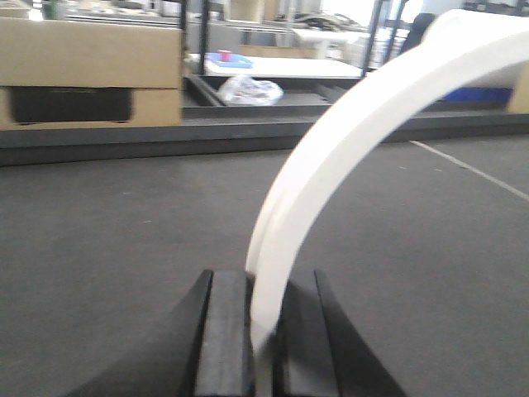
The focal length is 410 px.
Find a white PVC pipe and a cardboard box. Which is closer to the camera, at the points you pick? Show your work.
White PVC pipe: pixel (458, 55), depth ≈ 8.7 cm
Cardboard box: pixel (72, 74), depth ≈ 87.7 cm
Depths: 8.7 < 87.7
Closer: white PVC pipe
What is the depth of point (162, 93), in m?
0.94
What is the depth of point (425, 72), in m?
0.09
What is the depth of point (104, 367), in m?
0.46
